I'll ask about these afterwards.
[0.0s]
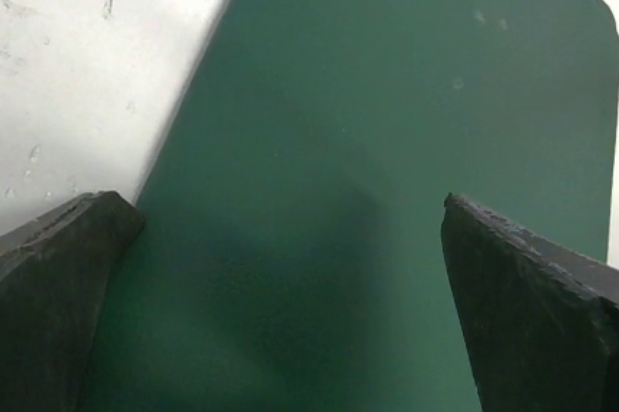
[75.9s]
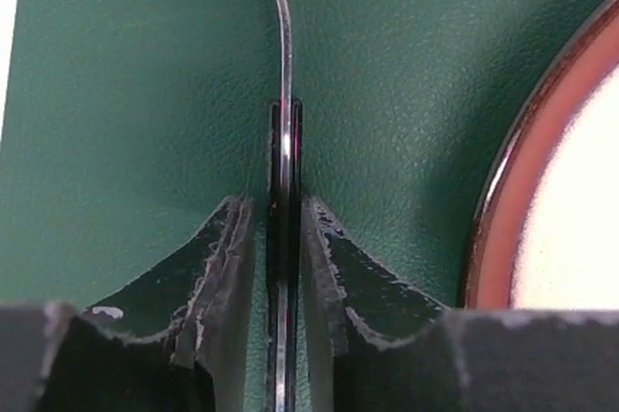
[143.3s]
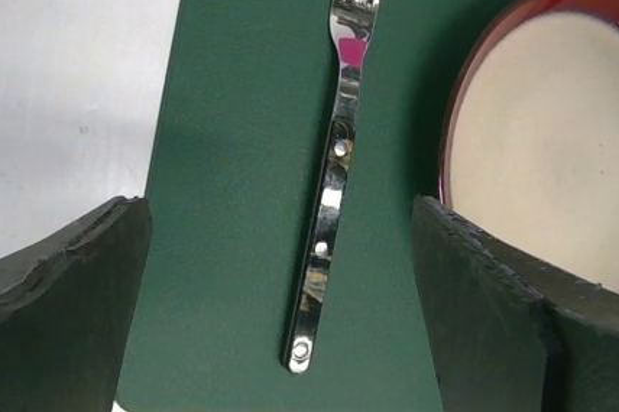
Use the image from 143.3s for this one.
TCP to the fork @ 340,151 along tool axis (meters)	0.08
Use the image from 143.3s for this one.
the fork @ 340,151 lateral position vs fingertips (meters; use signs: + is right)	0.03
